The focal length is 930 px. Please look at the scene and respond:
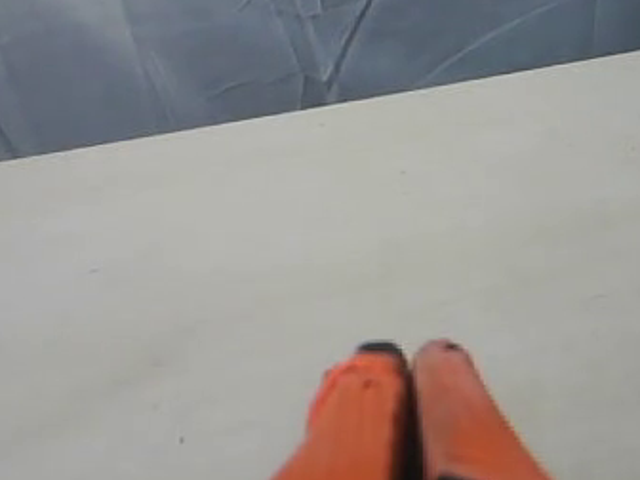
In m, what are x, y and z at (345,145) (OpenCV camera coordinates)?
(0.018, -0.067, 0.663)

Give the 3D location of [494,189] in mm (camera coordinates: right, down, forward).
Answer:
(116, -33, 615)

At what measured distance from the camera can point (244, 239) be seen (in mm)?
604

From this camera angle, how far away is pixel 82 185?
659mm

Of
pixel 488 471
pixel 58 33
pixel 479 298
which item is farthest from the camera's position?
pixel 58 33

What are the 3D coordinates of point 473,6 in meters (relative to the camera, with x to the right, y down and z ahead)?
(0.136, -0.208, 0.817)

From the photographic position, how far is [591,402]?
490 millimetres

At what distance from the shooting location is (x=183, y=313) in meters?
0.564

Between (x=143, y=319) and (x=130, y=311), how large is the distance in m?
0.011

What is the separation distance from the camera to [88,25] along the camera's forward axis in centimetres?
77.3

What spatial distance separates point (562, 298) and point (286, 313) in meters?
0.161

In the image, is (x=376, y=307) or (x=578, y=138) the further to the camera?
(x=578, y=138)

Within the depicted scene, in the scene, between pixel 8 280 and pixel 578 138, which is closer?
pixel 8 280

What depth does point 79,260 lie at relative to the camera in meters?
0.605

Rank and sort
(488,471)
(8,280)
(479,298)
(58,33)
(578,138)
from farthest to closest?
(58,33) > (578,138) > (8,280) > (479,298) > (488,471)

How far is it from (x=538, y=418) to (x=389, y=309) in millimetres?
108

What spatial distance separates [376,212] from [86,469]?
0.231 metres

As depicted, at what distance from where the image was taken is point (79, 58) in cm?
79.0

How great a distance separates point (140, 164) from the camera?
66.8 centimetres

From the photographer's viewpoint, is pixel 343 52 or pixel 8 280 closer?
pixel 8 280

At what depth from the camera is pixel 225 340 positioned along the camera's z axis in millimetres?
546

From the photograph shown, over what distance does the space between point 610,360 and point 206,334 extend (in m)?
0.227

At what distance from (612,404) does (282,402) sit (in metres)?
0.173
